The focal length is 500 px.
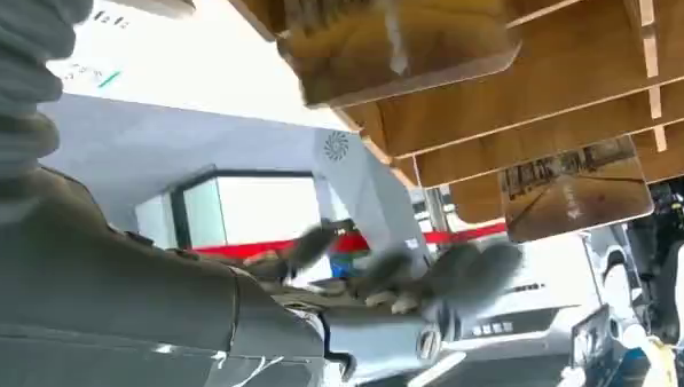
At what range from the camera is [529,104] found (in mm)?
171

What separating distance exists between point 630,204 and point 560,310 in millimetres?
7955

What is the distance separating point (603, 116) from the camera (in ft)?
0.597

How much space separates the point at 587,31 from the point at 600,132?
3.9 centimetres

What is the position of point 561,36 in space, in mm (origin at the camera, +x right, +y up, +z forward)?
(80, 57, 170)

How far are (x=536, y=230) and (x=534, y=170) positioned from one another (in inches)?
0.98

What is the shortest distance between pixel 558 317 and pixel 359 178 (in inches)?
270.13

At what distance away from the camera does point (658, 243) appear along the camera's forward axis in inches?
71.71

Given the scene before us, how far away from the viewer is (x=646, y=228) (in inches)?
72.93

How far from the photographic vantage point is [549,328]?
24.112 feet

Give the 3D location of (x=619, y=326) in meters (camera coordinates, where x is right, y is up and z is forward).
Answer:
(1.062, -0.513, 1.810)

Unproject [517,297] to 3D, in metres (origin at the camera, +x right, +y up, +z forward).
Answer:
(2.776, -1.637, 7.640)

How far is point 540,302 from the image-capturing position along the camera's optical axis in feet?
24.387

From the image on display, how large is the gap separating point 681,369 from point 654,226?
55.8cm

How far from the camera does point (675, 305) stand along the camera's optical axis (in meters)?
1.732

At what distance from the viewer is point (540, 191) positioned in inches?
7.39

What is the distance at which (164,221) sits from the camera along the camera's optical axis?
3951mm
